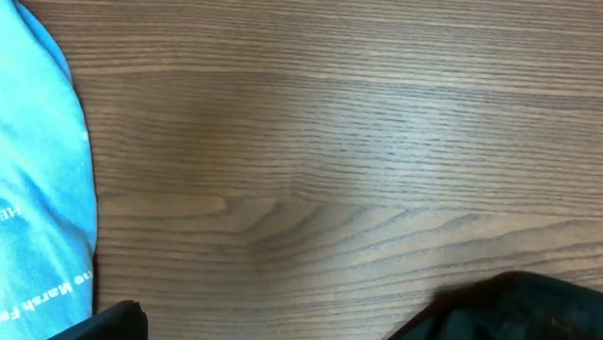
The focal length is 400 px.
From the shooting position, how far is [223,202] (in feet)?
0.94

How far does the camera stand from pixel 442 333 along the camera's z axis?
10.40 inches

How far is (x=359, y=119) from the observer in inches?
11.04

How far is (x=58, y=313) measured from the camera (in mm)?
277

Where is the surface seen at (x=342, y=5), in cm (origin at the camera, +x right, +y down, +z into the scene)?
(2.9, -11.4, 27.5)

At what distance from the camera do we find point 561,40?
0.27 m

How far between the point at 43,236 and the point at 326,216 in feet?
0.63

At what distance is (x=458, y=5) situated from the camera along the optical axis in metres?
0.27

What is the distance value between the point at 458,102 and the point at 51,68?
277mm

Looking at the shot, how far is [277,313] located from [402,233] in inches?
4.35

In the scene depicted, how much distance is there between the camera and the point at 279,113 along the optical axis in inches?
11.11

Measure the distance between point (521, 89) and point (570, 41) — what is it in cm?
5.0

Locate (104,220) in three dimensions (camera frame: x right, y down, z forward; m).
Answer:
(-0.139, 0.036, 0.292)

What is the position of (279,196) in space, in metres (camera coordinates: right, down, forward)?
(-0.015, 0.019, 0.286)

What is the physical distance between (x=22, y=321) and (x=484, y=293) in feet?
1.07

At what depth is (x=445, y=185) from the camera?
0.28 m

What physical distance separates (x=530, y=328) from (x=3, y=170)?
32.0 centimetres

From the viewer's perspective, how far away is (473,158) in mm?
280
